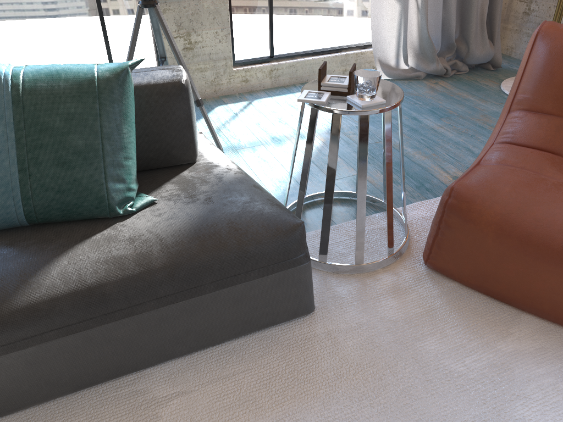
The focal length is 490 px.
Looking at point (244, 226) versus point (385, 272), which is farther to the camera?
point (385, 272)

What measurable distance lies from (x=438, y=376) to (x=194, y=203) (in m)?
0.90

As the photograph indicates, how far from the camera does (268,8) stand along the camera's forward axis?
329cm

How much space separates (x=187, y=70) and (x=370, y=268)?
139 cm

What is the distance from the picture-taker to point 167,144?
1710 millimetres

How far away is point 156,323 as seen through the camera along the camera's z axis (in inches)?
55.0

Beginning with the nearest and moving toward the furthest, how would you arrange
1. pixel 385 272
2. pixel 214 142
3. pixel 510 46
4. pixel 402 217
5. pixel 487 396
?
1. pixel 487 396
2. pixel 385 272
3. pixel 402 217
4. pixel 214 142
5. pixel 510 46

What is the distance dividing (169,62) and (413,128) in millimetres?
1592

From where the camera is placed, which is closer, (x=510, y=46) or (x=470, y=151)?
(x=470, y=151)

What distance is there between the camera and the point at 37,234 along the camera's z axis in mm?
1391

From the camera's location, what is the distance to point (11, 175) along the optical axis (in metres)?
1.35

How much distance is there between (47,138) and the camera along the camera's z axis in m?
1.36

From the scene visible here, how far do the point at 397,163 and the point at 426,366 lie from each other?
131cm

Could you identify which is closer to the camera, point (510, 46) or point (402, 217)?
point (402, 217)

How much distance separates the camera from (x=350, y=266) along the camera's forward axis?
5.93 ft

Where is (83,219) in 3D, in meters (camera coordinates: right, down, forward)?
(-0.58, 0.03, 1.44)

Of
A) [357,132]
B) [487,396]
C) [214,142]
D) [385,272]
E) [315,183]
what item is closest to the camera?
[487,396]

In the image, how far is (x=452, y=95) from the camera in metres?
3.34

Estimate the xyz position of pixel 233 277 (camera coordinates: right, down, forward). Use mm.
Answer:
(-140, 197, 1436)

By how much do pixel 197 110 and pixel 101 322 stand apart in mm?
2092

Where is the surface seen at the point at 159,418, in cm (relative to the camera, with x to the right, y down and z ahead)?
(-33, 57, 132)

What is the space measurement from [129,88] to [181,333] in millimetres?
756

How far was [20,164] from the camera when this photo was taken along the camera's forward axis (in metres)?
1.35
